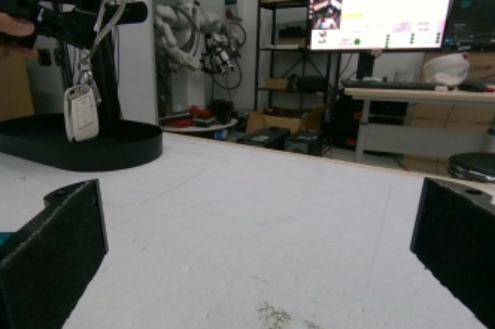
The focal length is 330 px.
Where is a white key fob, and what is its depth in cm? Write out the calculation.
Position in the image: (79, 100)
Edges: (81, 85), (81, 140)
Apparent span = 140 - 85 = 55 px
True span ≈ 6.7 cm
Depth = focal length * true span / apparent span = 330 * 6.7 / 55 = 40.2 cm
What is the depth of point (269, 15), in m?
3.144
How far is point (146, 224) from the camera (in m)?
0.273
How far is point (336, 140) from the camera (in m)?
2.829
